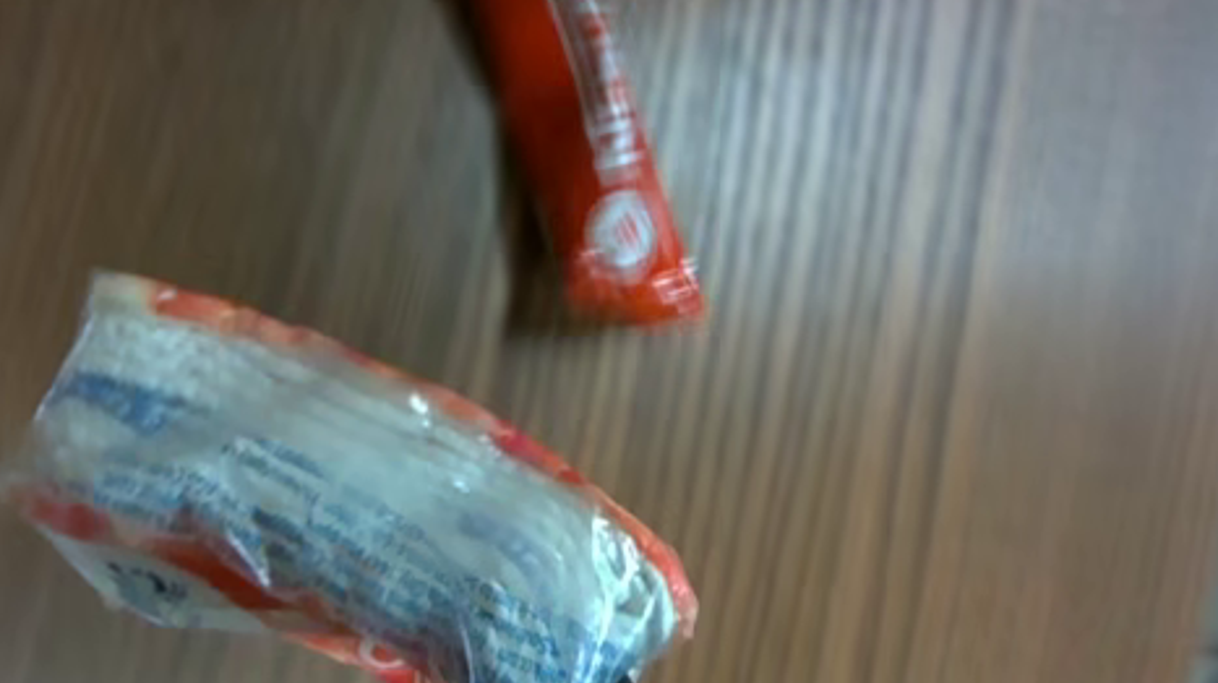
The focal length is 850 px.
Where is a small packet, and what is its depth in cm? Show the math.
Location: (272, 488)
Edge pixels: (56, 383), (627, 675)
Size in pixels = √((627 − 56)² + (675 − 383)²) = 641 px
Real size ≈ 6.6 cm
Distance = focal length × real size ÷ size in pixels = 850 × 6.6 ÷ 641 = 8.8 cm
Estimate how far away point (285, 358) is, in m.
0.09
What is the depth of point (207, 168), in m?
0.15
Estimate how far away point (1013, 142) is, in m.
0.24
